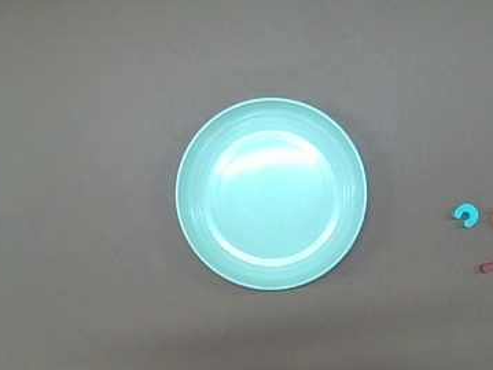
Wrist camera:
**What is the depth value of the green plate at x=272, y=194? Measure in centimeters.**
Depth: 56.6 cm.

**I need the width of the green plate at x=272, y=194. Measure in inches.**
7.8 in wide.

